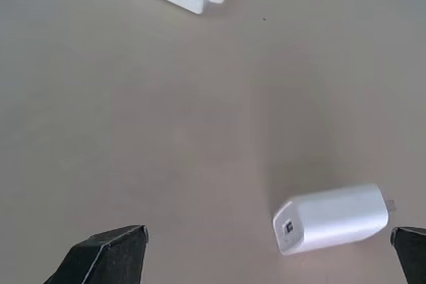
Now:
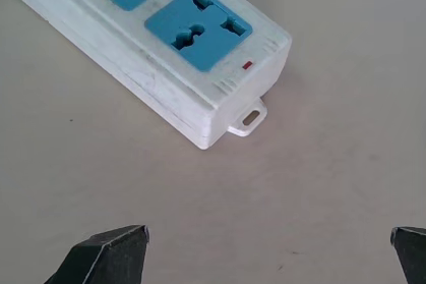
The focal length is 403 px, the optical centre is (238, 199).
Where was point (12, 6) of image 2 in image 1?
out of view
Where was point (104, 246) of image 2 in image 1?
on the gripper
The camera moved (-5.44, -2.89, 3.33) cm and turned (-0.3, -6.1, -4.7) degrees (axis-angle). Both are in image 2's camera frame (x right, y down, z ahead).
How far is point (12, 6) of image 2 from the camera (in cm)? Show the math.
In image 1: out of view, so can't triangulate
Depth by eye ≈ 19.9 cm
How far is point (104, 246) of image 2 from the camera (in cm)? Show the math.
In image 1: it moves with the camera, so can't triangulate
Depth by eye ≈ 7.7 cm
